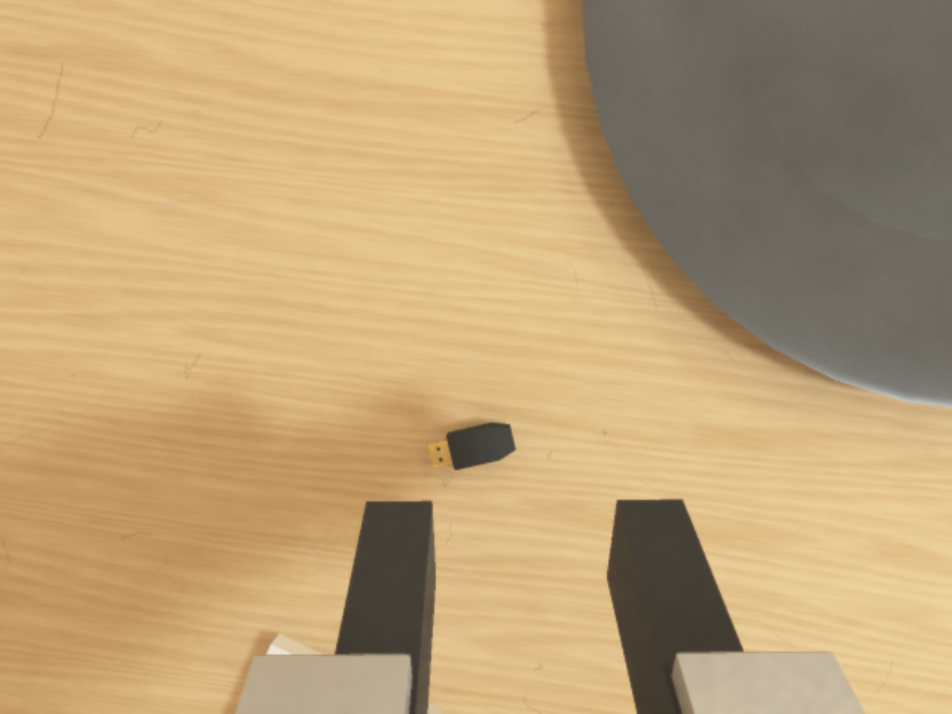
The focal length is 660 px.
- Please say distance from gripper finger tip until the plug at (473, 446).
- about 70 mm
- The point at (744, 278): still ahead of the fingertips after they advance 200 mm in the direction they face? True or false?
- false
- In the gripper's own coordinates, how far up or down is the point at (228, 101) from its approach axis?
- up by 71 mm
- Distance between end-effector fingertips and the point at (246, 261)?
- about 138 mm
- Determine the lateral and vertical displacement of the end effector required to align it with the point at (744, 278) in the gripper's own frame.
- right by 73 mm / up by 27 mm
